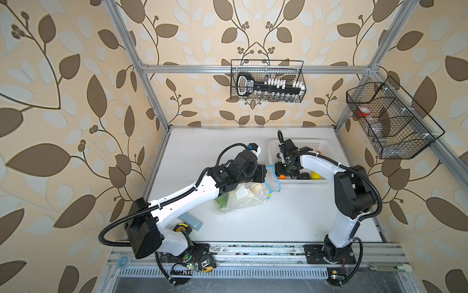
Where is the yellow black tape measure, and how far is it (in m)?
(180, 227), 0.797 m
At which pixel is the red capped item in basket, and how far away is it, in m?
(365, 111), 0.820 m
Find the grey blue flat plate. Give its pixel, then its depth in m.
(193, 222), 0.797 m
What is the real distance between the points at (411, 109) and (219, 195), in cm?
82.0
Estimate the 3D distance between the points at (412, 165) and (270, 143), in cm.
60.8
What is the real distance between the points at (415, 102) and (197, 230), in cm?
102.2
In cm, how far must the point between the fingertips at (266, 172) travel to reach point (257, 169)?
10.5
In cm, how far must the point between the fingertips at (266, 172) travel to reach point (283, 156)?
11.5
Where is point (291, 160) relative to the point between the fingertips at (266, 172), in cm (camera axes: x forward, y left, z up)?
-4.8, -9.1, 5.3
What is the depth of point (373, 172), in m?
0.948
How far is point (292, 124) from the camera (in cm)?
125.1
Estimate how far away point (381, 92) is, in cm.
83.7
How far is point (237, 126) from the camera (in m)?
1.261
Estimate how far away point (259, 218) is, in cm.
85.5
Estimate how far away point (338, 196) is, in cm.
52.5
